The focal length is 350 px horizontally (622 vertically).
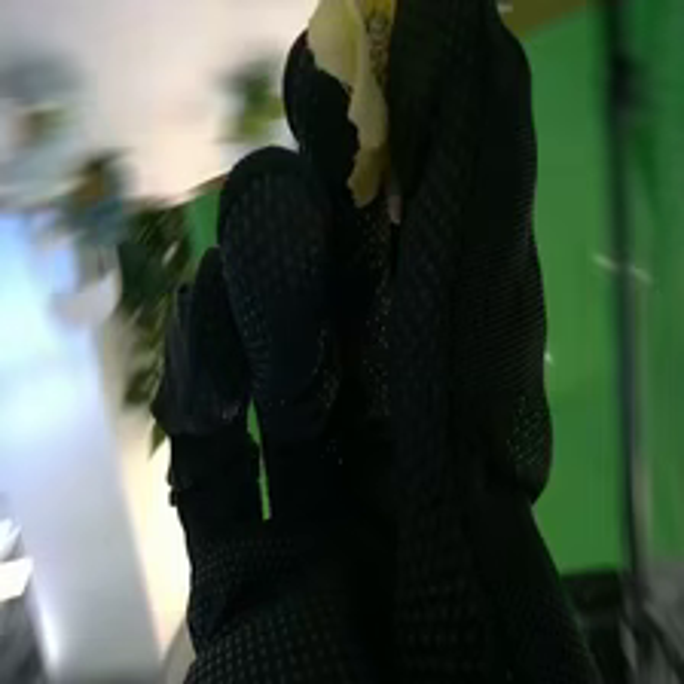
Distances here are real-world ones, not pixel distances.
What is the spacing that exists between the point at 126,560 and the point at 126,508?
0.780 feet

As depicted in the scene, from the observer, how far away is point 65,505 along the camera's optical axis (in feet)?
8.189

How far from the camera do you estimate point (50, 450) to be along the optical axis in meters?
2.448

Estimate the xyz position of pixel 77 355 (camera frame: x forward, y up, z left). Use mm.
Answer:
(2372, -63, 1856)

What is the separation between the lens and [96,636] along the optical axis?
8.597ft

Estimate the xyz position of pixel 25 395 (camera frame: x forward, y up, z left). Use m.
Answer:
(2.409, -0.222, 2.249)

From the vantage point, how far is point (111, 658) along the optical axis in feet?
8.659

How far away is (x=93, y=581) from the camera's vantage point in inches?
100.96

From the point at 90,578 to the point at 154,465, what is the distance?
62.7 centimetres

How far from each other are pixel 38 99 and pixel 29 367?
306.6cm

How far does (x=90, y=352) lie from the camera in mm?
2370

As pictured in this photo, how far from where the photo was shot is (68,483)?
2.476m

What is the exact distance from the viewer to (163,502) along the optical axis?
2735 millimetres
